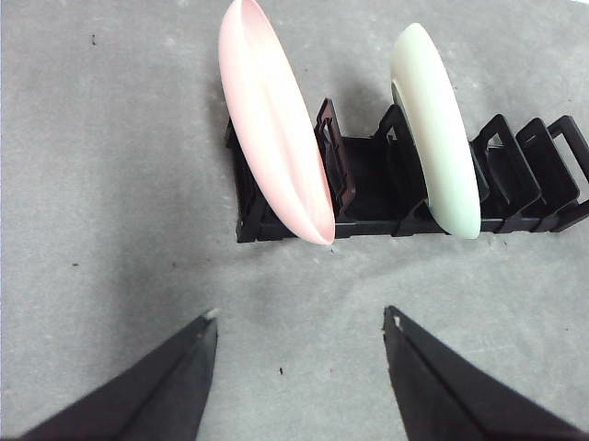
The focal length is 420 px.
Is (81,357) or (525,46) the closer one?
(81,357)

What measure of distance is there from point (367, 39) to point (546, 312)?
0.410m

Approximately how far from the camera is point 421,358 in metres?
0.090

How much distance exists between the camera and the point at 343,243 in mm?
410

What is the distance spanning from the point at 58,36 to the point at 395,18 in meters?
0.448

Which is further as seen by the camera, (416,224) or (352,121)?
(352,121)

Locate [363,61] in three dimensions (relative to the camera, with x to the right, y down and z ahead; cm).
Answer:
(8.1, -21.2, 55.4)

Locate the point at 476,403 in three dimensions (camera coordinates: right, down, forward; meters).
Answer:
(0.031, 0.032, 0.074)

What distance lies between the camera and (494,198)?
1.540ft

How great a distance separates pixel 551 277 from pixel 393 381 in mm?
441

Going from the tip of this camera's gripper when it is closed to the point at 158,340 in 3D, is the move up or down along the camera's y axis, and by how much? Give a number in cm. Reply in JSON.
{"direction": "down", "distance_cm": 6.1}

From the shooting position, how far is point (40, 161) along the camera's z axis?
0.356 m

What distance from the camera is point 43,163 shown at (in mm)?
355

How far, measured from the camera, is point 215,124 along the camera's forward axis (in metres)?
0.431

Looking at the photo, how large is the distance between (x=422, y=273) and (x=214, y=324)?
33.4 cm

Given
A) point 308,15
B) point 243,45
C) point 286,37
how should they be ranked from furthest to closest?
point 308,15 → point 286,37 → point 243,45

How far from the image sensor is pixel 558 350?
425mm

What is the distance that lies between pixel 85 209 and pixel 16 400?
0.483 feet

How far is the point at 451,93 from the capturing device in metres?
0.296

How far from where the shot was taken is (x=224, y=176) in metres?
0.404

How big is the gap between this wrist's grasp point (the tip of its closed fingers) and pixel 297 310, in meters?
0.244

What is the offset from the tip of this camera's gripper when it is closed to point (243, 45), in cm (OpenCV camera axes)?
(-3.8, -14.1, 14.2)

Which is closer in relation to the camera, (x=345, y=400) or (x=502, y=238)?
(x=345, y=400)

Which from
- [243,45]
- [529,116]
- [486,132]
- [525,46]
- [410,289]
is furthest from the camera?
[525,46]

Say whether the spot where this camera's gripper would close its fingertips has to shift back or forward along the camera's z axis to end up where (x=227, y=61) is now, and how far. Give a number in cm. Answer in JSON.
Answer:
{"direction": "forward", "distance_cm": 14.1}

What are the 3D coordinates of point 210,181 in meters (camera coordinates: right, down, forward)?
(-0.087, -0.038, 0.397)

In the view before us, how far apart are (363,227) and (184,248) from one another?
0.169 m
